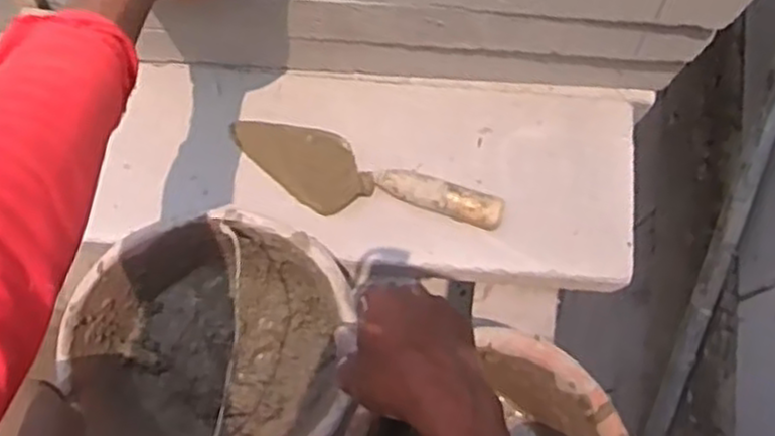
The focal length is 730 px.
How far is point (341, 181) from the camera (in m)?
0.710
